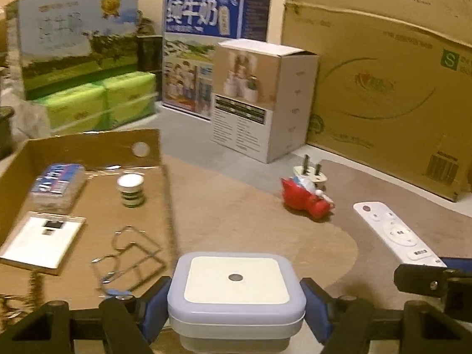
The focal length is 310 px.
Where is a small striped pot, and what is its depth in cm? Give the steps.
Position in the image: (131, 191)
Edges: (130, 173), (131, 207)
Size in pixels = √((131 - 130)² + (207 - 173)²) = 34 px
Actual size ≈ 4.4 cm
Distance from the camera = focal length · actual size / size in pixels = 310 · 4.4 / 34 = 40.1 cm
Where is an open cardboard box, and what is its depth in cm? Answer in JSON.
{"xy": [164, 202], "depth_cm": 39.5}
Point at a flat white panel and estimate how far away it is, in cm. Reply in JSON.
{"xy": [40, 242], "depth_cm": 30.6}
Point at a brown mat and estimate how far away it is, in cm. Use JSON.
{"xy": [258, 230], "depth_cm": 37.3}
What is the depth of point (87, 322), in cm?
8.4
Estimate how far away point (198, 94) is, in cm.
63.6
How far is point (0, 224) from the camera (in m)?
0.290
